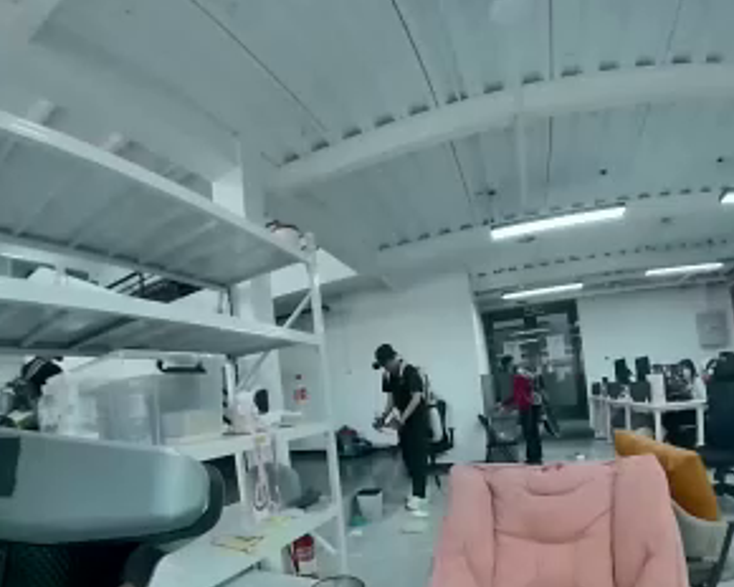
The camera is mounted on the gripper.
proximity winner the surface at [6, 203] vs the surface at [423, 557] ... The surface at [6, 203].
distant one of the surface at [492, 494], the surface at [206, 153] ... The surface at [206, 153].
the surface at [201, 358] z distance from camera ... 116.3 cm.
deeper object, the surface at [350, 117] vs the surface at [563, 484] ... The surface at [350, 117].
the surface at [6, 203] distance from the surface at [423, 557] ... 299.0 cm.
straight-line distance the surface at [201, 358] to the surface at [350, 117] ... 199.3 cm.
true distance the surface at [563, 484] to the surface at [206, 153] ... 241.4 cm.
